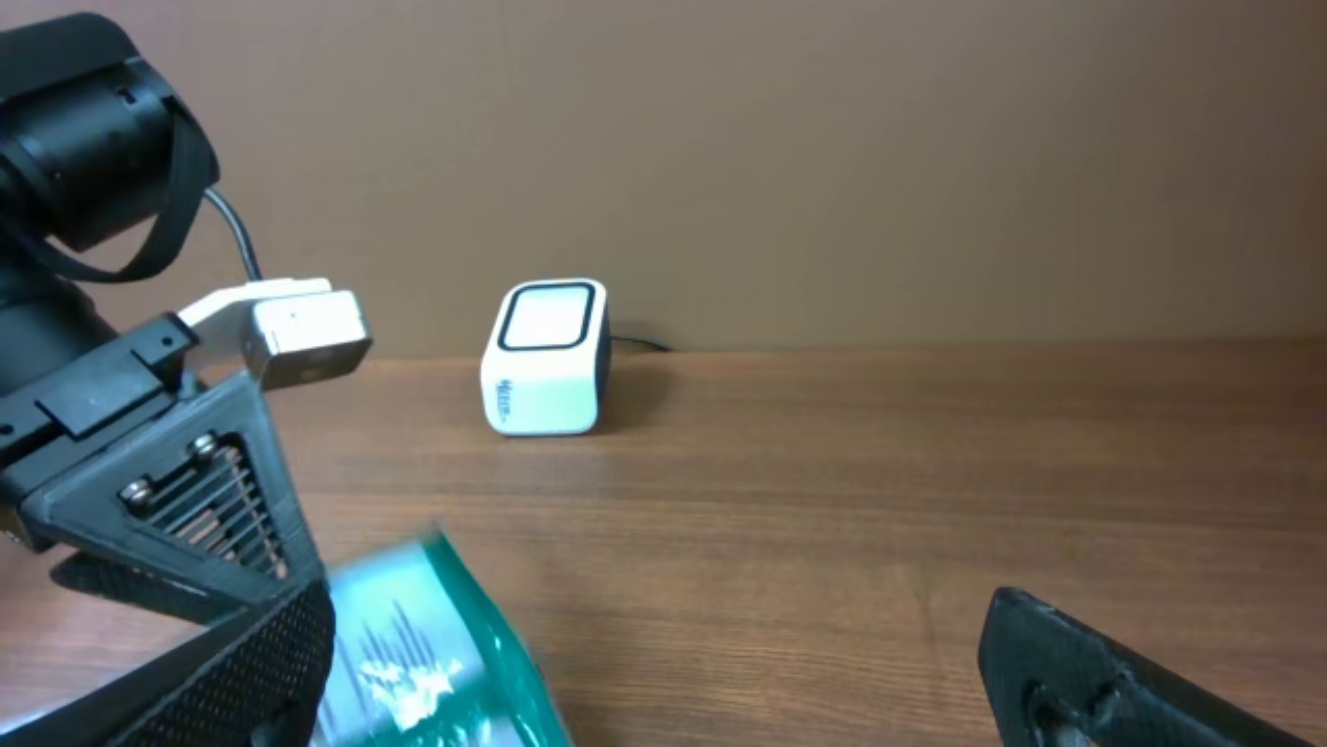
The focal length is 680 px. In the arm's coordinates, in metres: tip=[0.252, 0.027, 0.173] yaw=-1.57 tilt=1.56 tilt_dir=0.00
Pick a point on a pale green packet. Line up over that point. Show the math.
Pale green packet: pixel (436, 683)
Spot straight below the gripper: below the picture
Offset right in the picture ≈ -0.090 m
Offset up in the picture ≈ 0.097 m
Picture right, in the arm's axes = (cos(yaw), sin(yaw)) = (cos(-1.57), sin(-1.57)) = (0.001, -1.000)
Picture up, in the arm's axes = (-sin(yaw), cos(yaw)) = (1.000, 0.001)
Move = offset right · picture right + offset up · picture up = -0.090 · (0.001, -1.000) + 0.097 · (1.000, 0.001) = (0.097, 0.090) m
Target = tip + move = (0.252, 0.027) + (0.097, 0.090) = (0.349, 0.117) m
Length of the move = √(0.097² + 0.090²) = 0.132 m
Lined up to begin with (within 0.02 m)? 0.132 ≥ 0.02, so no
